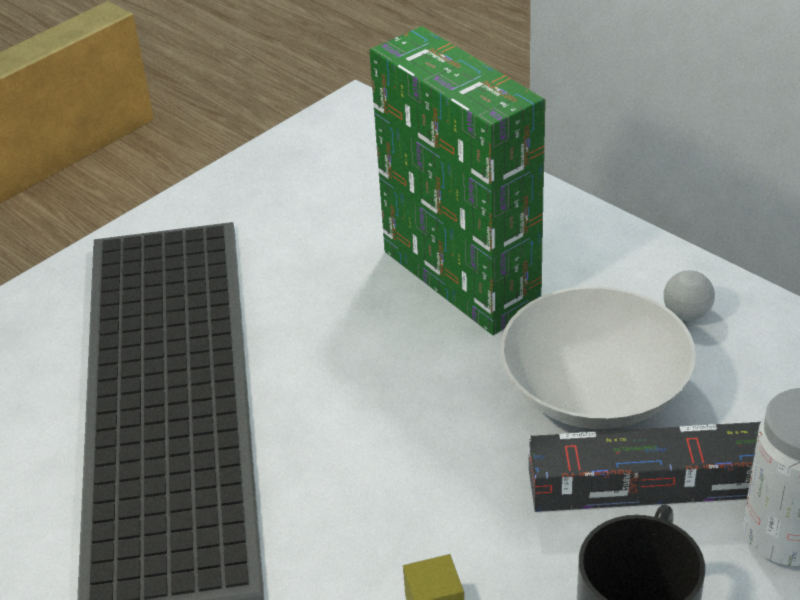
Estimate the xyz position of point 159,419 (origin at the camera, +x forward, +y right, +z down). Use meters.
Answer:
(1.105, -0.190, 0.094)

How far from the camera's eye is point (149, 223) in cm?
132.8

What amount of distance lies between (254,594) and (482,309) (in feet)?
1.083

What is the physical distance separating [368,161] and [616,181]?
1.551ft

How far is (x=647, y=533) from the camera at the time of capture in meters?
0.917

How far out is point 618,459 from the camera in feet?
3.347

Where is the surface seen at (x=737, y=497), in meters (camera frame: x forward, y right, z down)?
(1.032, 0.249, 0.146)

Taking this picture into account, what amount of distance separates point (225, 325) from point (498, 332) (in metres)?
0.232

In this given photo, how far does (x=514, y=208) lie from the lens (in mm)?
1113

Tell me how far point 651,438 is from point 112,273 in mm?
507

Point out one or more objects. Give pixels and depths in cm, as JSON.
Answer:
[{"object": "ball", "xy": [689, 295], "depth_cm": 115.7}]

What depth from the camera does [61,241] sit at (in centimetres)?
283.4

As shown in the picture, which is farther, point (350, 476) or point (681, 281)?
point (681, 281)

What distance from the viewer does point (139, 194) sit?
9.656 feet

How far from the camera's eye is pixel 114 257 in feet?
4.148

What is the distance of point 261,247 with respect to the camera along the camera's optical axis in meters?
1.292

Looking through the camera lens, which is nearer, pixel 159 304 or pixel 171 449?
pixel 171 449

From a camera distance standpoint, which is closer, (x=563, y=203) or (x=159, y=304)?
(x=159, y=304)
